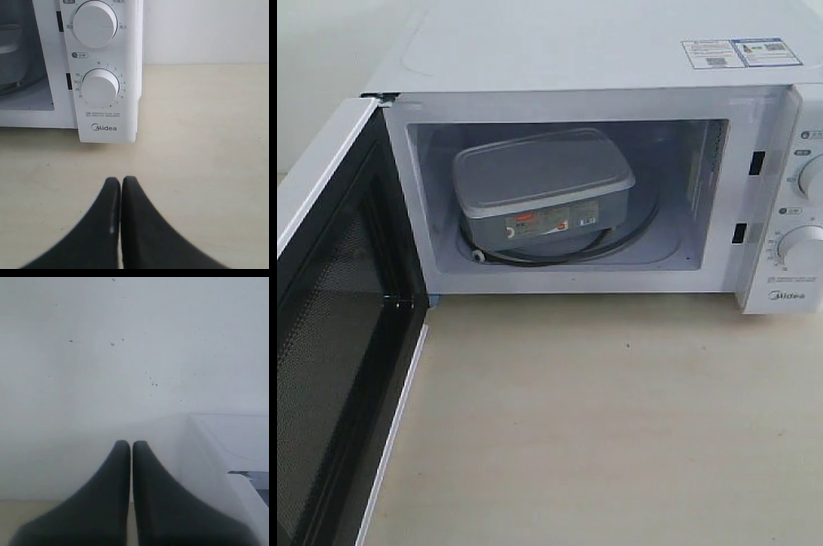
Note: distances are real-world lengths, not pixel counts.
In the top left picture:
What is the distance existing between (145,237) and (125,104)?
0.28m

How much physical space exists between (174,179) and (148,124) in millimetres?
127

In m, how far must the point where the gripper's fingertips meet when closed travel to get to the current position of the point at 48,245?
0.21

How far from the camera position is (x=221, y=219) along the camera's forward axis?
316mm

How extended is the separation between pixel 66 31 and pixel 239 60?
46.1cm

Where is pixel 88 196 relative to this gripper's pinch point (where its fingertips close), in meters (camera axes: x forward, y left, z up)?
(0.219, 0.050, -0.050)

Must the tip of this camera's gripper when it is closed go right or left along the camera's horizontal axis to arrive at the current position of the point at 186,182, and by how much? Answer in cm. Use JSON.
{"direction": "right", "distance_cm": 7.1}

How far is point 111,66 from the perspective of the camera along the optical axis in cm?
31.9

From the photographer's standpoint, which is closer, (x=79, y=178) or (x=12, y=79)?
(x=79, y=178)

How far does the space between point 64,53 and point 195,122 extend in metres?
0.24

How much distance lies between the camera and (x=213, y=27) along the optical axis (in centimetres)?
58.9

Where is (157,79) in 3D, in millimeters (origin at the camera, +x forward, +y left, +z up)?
(595, -49, 118)

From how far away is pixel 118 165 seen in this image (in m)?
0.38

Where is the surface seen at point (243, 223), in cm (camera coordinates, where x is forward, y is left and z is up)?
(31.2, -11.8, -9.7)

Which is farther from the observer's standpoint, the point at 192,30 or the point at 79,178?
the point at 192,30

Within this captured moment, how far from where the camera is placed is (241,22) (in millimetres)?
580

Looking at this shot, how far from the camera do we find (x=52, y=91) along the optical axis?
0.39m

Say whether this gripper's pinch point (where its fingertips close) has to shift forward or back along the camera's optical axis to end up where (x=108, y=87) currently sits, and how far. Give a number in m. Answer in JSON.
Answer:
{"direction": "forward", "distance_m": 0.198}

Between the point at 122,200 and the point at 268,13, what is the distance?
1.984 ft

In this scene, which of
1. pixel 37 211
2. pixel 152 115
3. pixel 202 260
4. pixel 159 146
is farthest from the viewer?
pixel 152 115

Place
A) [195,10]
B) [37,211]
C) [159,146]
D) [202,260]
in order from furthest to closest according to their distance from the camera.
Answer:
[195,10] → [159,146] → [37,211] → [202,260]

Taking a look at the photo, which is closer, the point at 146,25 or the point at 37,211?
the point at 37,211

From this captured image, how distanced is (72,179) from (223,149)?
220mm

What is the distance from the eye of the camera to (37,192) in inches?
13.61

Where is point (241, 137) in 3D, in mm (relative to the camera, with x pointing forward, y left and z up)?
(432, -163, -4)

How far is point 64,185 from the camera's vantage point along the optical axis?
0.35 m

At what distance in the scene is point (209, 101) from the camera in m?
0.52
